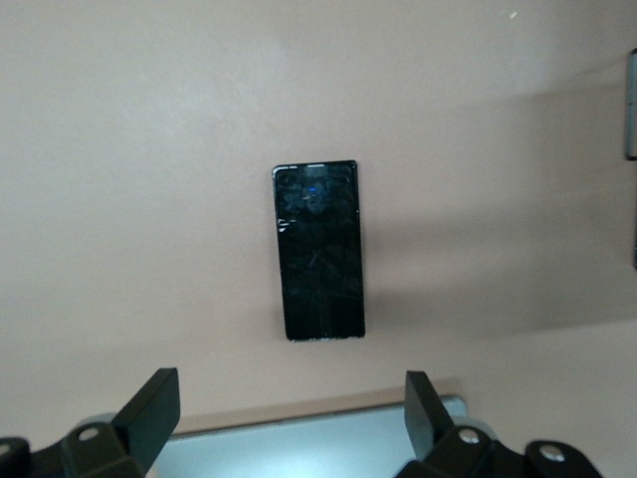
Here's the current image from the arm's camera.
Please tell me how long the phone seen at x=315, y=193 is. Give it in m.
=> about 0.154 m
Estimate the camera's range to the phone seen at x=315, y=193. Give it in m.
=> about 0.325 m
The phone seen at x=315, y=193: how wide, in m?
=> about 0.071 m
